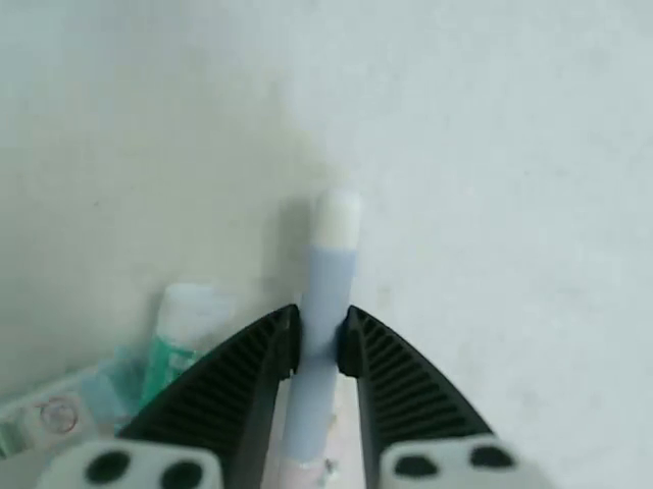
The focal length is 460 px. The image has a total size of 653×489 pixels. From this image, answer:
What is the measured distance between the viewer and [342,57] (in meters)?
0.138

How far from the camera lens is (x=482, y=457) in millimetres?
74

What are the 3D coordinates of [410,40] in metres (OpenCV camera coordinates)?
(0.022, -0.061, 0.138)

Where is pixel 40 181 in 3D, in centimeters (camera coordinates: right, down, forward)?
(-9.3, -2.0, 14.5)

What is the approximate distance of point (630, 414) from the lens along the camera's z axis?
0.164 metres

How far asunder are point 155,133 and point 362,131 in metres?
0.064

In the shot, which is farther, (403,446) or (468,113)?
(468,113)

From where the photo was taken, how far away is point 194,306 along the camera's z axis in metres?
0.145

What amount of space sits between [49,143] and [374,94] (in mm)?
101

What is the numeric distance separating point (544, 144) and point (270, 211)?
89mm

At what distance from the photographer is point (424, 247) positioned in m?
0.150

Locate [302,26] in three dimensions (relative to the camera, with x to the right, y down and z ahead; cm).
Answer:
(-1.0, -6.5, 13.7)

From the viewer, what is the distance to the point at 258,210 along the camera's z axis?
0.484ft

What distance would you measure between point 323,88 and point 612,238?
10.6 centimetres

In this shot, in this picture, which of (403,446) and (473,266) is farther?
(473,266)

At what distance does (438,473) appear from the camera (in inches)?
2.75

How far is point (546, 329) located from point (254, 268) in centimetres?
10.1

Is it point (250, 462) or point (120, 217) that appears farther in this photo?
point (120, 217)

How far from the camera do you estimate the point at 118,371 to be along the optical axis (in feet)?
0.472

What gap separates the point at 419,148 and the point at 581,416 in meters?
0.110

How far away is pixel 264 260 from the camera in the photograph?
5.92 inches
